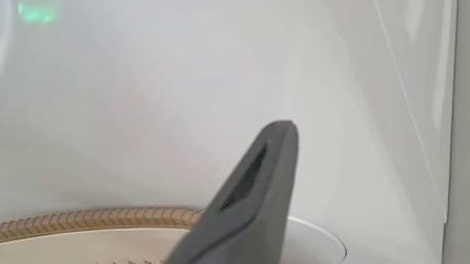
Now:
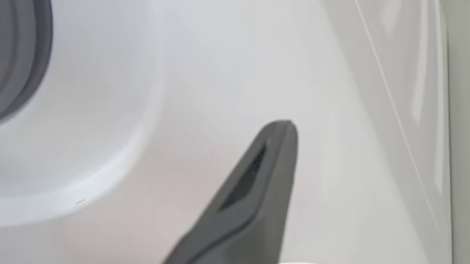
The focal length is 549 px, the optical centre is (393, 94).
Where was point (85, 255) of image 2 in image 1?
out of view
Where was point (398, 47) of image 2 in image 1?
out of view
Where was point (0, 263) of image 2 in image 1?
out of view
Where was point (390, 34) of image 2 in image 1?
out of view
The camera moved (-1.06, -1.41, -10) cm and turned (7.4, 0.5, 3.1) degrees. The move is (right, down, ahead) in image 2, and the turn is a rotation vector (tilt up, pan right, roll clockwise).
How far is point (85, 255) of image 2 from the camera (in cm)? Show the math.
Same point in image 1: out of view, so can't triangulate
Estimated depth: about 40.4 cm
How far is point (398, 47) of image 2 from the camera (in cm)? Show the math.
Same point in image 1: out of view, so can't triangulate
Estimated depth: about 39.8 cm
